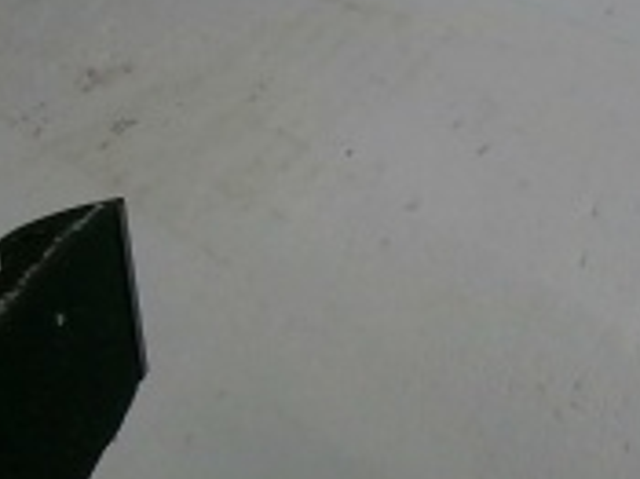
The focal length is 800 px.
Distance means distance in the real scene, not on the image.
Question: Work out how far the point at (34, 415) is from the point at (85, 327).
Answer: 1.1 cm.

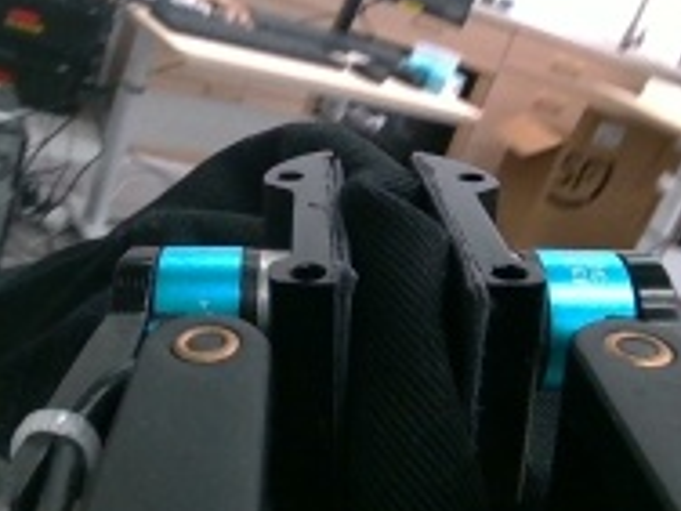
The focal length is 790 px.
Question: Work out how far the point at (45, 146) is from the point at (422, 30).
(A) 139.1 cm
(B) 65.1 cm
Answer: (A)

